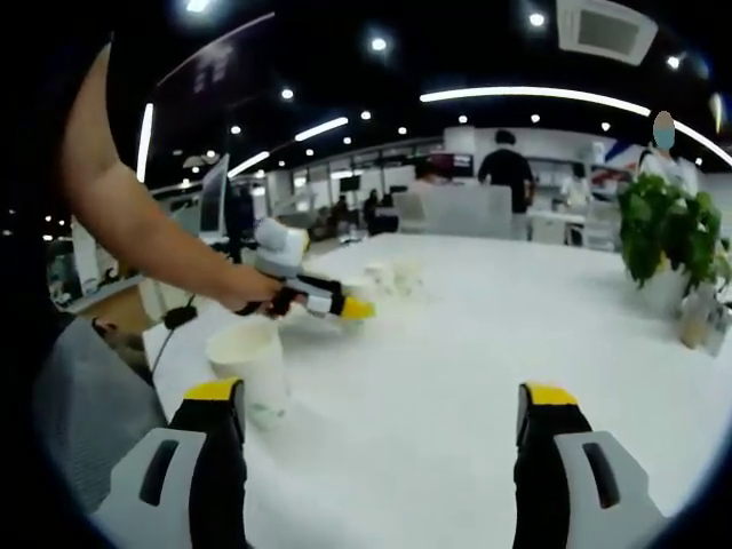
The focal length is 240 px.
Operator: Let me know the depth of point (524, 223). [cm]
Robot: 219.9 cm
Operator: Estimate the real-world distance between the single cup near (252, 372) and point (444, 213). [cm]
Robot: 113.2 cm
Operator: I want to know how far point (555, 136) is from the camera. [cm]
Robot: 321.4 cm
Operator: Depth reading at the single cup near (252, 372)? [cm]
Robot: 16.5 cm
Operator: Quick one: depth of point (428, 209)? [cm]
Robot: 116.9 cm
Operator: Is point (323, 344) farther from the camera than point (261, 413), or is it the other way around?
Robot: point (323, 344)
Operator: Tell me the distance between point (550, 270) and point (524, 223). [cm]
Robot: 202.1 cm
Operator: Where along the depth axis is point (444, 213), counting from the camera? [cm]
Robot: 113.5 cm
